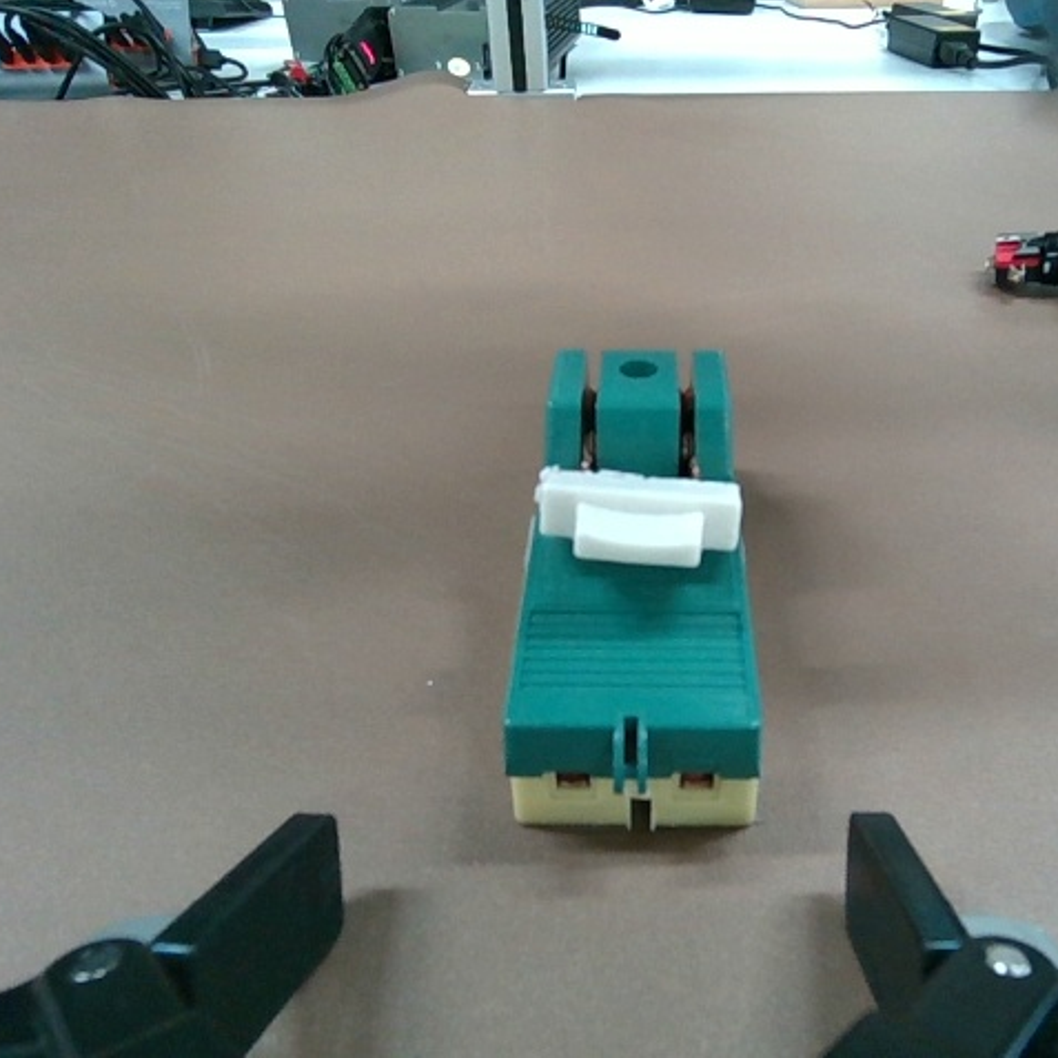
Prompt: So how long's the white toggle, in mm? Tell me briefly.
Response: Looks like 40mm.

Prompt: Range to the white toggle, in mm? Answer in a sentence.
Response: I'd estimate 169mm.

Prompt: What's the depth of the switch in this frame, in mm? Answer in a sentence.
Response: The depth is 157mm.

